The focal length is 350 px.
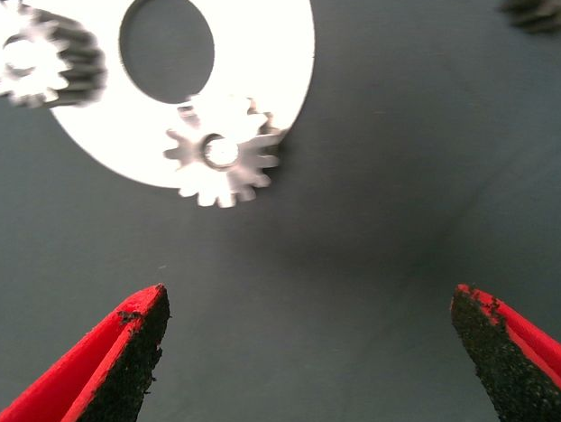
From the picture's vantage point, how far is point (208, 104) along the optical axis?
0.147m

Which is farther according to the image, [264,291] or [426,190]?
[264,291]

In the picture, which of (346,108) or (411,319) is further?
(411,319)

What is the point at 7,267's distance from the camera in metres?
0.216

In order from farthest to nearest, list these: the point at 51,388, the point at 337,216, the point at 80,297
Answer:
the point at 80,297
the point at 337,216
the point at 51,388

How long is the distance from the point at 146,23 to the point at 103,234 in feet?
0.388

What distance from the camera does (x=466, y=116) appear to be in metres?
0.174

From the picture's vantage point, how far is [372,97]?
0.173m

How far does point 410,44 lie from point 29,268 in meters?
0.254

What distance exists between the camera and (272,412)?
9.15 inches

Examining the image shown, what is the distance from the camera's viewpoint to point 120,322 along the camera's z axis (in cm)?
7.9

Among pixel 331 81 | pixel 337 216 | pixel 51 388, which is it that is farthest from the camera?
pixel 337 216

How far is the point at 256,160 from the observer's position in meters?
0.152

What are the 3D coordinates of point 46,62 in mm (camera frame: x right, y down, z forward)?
(-98, -62, 142)

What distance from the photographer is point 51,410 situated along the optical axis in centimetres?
6.2

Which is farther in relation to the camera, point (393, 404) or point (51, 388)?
point (393, 404)

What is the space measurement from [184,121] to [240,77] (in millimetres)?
40

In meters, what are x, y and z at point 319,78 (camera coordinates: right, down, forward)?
(0.020, -0.066, 0.171)

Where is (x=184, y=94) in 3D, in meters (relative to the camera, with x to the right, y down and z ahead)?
(-0.049, -0.059, 0.175)

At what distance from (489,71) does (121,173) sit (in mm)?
198

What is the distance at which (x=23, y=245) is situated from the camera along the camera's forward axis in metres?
0.210

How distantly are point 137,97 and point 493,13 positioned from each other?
0.581 ft
